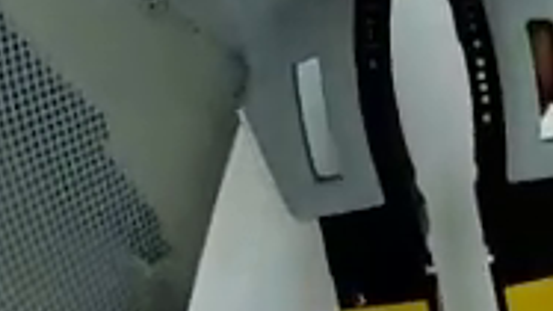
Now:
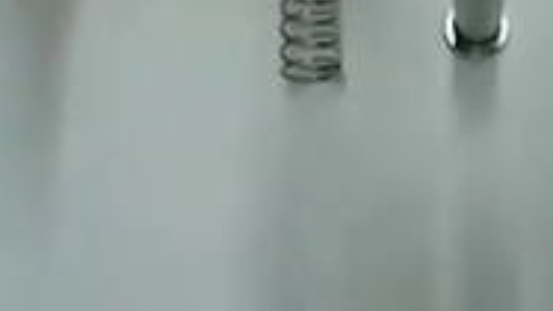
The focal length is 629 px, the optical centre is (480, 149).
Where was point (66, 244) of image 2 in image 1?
out of view
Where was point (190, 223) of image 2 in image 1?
out of view
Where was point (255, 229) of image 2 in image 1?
out of view
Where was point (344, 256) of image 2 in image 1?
out of view
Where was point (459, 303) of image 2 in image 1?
out of view
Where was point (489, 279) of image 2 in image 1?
out of view
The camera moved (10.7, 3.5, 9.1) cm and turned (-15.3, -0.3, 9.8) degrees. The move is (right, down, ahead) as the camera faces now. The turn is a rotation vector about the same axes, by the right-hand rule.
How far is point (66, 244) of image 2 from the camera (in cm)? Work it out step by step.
Match in image 1: out of view, so can't triangulate
Depth by eye ~ 14.5 cm
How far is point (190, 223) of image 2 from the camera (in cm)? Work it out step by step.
Match in image 1: out of view, so can't triangulate
Depth by eye ~ 14.7 cm
